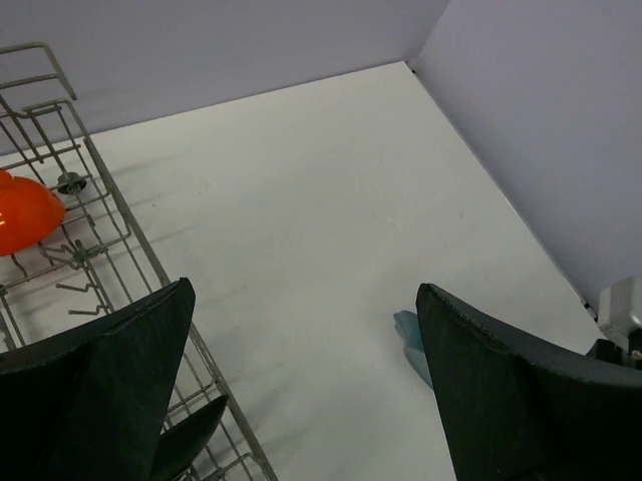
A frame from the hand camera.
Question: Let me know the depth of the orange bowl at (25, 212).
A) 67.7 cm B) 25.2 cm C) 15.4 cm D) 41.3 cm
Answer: D

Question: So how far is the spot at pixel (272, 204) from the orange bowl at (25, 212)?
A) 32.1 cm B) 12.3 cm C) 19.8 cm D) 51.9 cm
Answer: A

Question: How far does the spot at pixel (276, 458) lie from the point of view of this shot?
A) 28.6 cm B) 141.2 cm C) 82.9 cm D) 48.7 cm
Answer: D

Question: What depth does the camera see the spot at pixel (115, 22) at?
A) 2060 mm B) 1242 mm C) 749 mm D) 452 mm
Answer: D

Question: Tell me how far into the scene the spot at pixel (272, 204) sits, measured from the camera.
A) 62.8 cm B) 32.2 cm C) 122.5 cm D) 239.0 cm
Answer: A

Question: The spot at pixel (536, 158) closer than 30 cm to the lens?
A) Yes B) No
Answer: B

